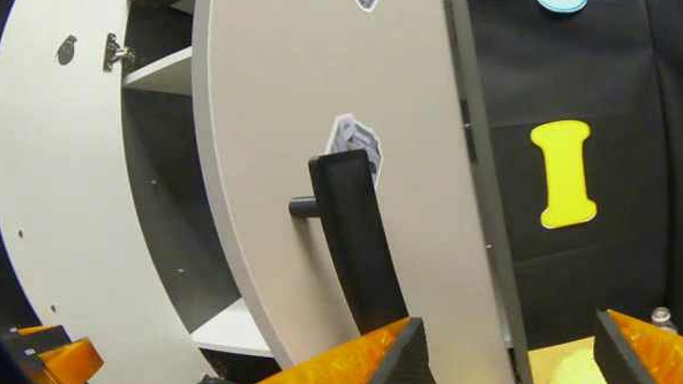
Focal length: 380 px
Operator: the depth at the surface at x=571, y=150? (Unit: centimetres)
Robot: Somewhere near 85.5 centimetres.
Operator: Estimate how far the surface at x=543, y=92 lies from the surface at x=246, y=373 in the physical scene. (Unit: centimetres)
Robot: Approximately 105.4 centimetres.
Operator: how far behind the surface at x=246, y=373, depth-wise, is the surface at x=543, y=92? (Unit: centimetres)
Robot: Estimated 19.8 centimetres.
Operator: how far away is the surface at x=537, y=89 from the surface at x=571, y=150
(Unit: centimetres)
Robot: Looks like 21.9 centimetres.
Operator: How far is the surface at x=637, y=307 from me, looking through this camera? (Unit: centimetres)
Robot: Depth: 87.1 centimetres.
Operator: From this vantage point, how far off is the surface at x=573, y=2? (Unit: centimetres)
Robot: Close to 76.3 centimetres.
